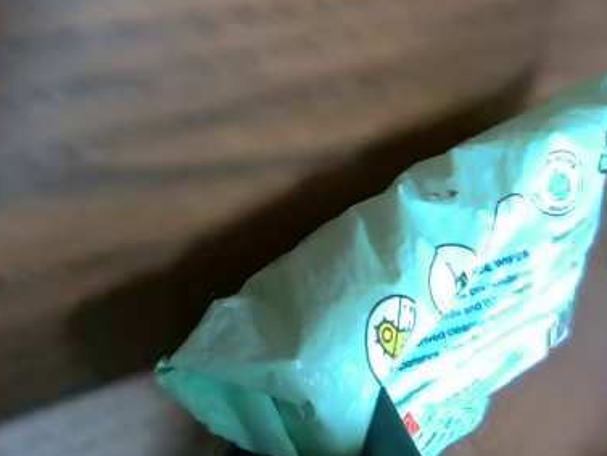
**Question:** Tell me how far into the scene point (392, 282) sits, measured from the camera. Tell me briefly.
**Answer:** About 8 cm from the camera.

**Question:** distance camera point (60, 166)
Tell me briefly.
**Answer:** About 7 cm from the camera.

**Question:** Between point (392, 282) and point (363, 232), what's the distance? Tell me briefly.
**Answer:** About 1 cm apart.

